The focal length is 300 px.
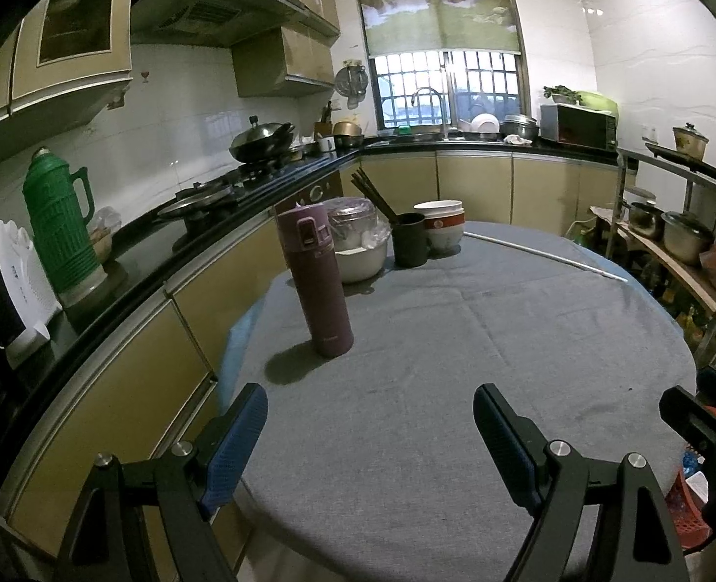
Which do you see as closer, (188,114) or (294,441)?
(294,441)

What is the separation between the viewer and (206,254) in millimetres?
586

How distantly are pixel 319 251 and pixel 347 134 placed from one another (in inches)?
67.30

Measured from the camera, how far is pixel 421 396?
0.357m

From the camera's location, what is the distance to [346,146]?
1.795 m

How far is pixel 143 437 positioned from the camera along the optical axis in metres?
0.387

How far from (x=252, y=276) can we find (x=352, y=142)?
1.433m

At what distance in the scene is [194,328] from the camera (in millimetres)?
541

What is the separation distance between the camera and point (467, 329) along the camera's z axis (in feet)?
1.472

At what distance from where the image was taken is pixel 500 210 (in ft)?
4.977

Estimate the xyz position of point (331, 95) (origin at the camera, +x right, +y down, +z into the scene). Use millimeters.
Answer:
(-203, -1412, 1844)

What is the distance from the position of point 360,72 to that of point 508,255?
73.14 inches

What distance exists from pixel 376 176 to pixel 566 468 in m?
1.720

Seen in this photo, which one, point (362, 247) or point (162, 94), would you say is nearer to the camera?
point (362, 247)

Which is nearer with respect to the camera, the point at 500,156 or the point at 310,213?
the point at 310,213

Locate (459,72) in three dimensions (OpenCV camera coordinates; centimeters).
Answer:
(73.7, -165.6, 173.6)

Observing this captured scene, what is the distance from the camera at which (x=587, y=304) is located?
442mm
